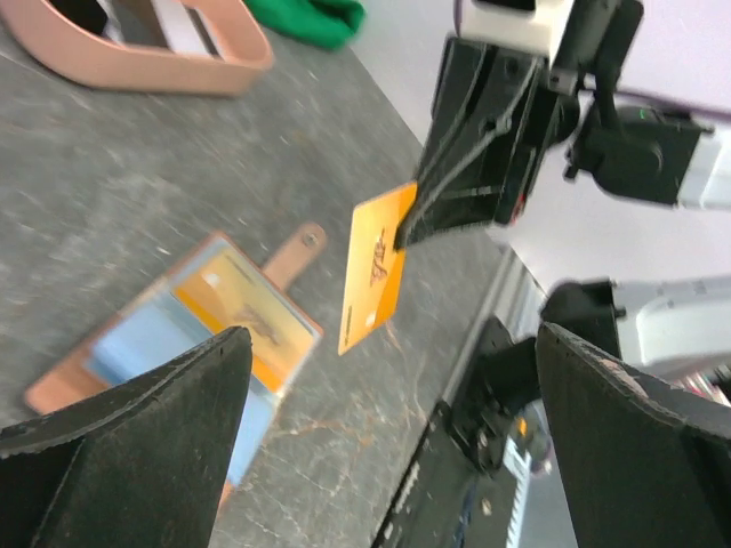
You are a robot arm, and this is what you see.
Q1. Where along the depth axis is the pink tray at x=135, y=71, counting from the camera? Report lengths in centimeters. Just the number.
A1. 33.3

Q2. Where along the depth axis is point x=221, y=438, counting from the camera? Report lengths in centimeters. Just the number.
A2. 12.5

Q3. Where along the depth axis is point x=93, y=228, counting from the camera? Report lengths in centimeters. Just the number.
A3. 28.5

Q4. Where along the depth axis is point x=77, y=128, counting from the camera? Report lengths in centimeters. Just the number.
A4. 30.8

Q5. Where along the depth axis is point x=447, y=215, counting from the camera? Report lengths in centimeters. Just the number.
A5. 28.3

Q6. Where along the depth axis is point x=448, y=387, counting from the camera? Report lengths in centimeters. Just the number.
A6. 45.5

